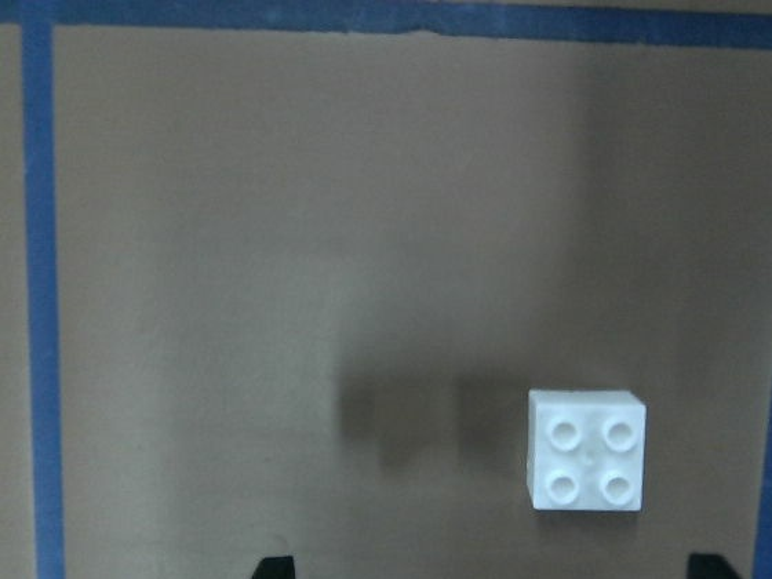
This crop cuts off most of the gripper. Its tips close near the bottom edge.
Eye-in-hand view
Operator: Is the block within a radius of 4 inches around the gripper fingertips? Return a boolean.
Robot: True
